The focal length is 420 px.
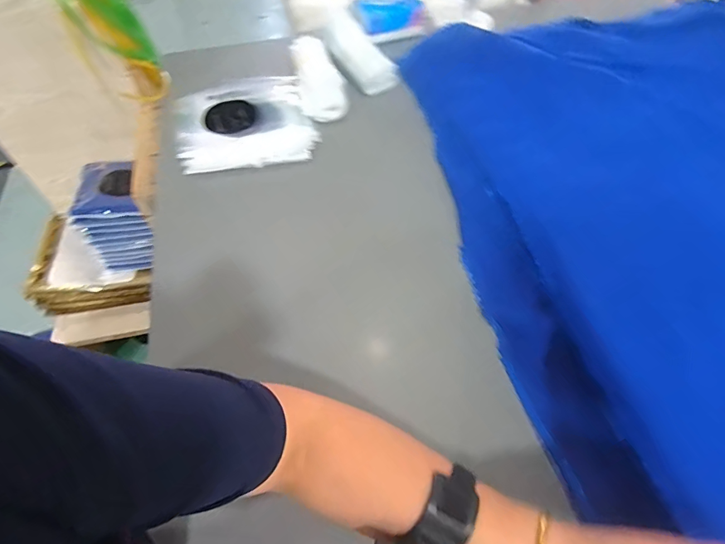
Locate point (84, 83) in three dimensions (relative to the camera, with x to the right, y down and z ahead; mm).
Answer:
(-517, -350, 769)

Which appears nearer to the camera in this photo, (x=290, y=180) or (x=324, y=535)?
(x=324, y=535)

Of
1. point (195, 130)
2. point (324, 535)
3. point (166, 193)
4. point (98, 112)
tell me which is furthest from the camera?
point (98, 112)

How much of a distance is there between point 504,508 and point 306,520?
0.19 m

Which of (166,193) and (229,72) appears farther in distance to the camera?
(229,72)

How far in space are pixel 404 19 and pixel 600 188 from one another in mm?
577

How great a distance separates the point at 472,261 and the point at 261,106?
473 mm

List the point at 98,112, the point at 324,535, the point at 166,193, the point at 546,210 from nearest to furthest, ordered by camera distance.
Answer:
the point at 324,535 → the point at 546,210 → the point at 166,193 → the point at 98,112

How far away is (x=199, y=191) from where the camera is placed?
68.0 cm

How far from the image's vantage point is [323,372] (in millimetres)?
541

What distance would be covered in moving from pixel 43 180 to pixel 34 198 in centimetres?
100.7

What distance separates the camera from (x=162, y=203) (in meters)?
0.67

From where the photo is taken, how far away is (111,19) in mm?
672

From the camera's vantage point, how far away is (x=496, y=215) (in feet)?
1.88

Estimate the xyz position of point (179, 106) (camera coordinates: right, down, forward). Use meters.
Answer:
(-0.345, -0.311, 0.780)

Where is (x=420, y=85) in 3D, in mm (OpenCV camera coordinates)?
(107, -346, 777)

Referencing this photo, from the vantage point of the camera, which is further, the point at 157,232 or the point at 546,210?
the point at 157,232

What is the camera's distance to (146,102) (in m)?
0.77

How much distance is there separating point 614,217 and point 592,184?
6.0 centimetres

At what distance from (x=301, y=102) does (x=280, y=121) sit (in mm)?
91

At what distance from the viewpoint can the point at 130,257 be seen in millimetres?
881

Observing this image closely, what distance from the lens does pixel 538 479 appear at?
0.41 metres

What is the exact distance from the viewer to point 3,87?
739 millimetres
